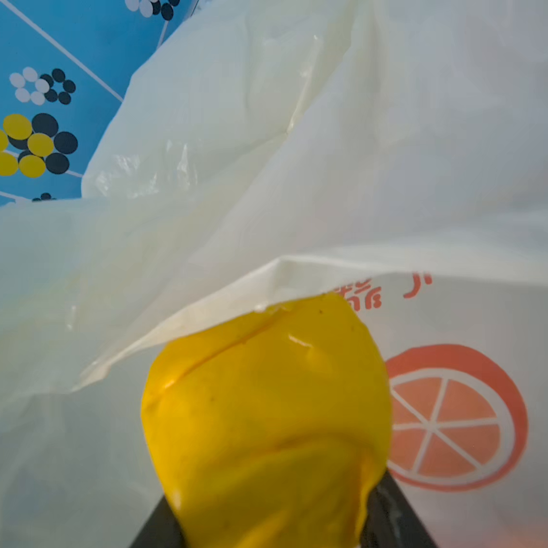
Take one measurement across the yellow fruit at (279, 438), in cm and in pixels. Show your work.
Physical span ≈ 5.5 cm
Edges: (161, 482), (389, 399)
Apparent span = √((389 - 161)² + (482 - 399)²) = 243 px
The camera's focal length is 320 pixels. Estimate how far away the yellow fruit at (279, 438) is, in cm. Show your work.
Depth = focal length × physical span / apparent span = 320 × 5.5 / 243 = 7.2 cm
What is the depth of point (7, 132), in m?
0.384
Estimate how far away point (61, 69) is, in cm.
38.4
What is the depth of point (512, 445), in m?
0.186
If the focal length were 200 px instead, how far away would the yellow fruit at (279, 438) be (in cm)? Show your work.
Depth = focal length × physical span / apparent span = 200 × 5.5 / 243 = 4.5 cm
